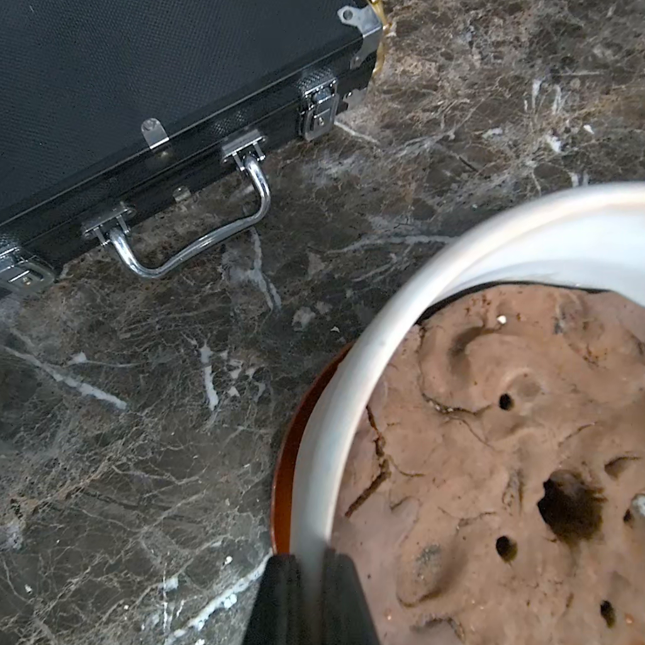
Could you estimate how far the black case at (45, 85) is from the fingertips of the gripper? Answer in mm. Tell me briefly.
267 millimeters from the fingertips.
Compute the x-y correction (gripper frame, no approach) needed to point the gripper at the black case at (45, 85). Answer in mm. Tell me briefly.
You'd move 145 millimeters to the left and 97 millimeters up.
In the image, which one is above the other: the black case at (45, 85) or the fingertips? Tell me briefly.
The black case at (45, 85) appears above the fingertips in the image.
